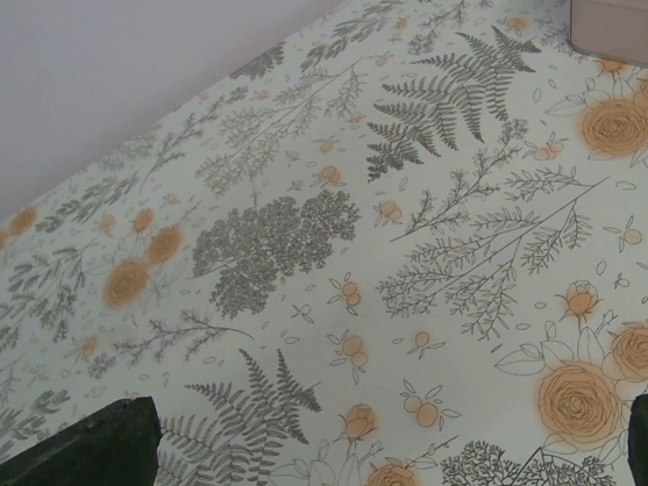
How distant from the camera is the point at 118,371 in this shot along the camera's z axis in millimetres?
364

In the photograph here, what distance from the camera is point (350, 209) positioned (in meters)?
0.348

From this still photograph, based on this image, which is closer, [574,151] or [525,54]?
[574,151]

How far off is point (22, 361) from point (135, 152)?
0.192 metres

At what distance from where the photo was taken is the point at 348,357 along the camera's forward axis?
29.9 cm

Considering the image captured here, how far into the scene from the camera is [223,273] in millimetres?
367

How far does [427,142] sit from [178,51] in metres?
0.246

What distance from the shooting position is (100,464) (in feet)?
0.264

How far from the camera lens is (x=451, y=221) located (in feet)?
1.023

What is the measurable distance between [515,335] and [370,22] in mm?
298

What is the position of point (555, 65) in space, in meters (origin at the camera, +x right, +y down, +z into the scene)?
(0.161, -0.124, 0.333)

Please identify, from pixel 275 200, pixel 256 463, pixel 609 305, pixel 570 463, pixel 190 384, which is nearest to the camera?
pixel 570 463

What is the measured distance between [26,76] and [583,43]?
426 millimetres

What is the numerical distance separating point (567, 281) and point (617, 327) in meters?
0.035

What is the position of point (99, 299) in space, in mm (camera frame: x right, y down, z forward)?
(-170, 43, 405)

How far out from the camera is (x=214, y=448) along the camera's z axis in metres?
0.308

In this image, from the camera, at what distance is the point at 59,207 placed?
0.477 meters

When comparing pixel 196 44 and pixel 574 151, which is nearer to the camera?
pixel 574 151

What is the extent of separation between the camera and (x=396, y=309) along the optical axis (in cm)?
30.0

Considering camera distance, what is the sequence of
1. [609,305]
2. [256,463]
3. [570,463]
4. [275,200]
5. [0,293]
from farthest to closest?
[0,293]
[275,200]
[256,463]
[609,305]
[570,463]

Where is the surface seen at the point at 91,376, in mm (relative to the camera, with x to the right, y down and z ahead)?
(-162, 93, 372)

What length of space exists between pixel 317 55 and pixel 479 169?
0.195 metres

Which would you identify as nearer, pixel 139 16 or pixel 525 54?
pixel 525 54
